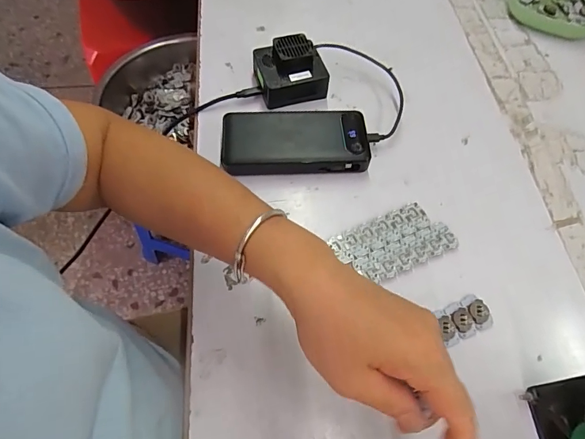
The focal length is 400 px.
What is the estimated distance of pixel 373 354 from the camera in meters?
0.21

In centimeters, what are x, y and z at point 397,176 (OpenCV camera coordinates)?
(11.4, -4.6, 43.0)

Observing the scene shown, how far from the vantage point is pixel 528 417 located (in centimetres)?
32.4

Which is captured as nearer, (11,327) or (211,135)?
(11,327)

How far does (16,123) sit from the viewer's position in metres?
0.24

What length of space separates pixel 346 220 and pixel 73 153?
0.25 meters

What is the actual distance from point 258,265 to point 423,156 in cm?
27.9

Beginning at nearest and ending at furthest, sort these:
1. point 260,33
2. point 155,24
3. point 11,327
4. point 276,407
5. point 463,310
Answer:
point 11,327 < point 276,407 < point 463,310 < point 260,33 < point 155,24

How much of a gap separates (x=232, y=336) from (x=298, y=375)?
0.07 metres

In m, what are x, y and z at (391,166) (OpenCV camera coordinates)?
(0.108, -0.058, 0.436)

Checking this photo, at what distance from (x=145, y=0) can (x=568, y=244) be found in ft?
2.94

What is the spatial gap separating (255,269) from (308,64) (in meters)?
0.30

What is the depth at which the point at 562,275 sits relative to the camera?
386 mm

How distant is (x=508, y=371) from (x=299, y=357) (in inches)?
7.10

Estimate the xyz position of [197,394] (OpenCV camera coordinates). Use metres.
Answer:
(-0.078, 0.143, 0.325)

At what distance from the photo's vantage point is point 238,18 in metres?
0.56

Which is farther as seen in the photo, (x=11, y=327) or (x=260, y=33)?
(x=260, y=33)

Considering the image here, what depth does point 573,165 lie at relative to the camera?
0.46 meters

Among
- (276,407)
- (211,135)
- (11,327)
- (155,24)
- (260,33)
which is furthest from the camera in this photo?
(155,24)

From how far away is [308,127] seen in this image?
42.6 cm

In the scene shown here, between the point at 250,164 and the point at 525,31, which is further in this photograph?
the point at 525,31

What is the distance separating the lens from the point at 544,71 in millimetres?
534

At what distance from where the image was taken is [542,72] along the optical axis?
1.746 feet
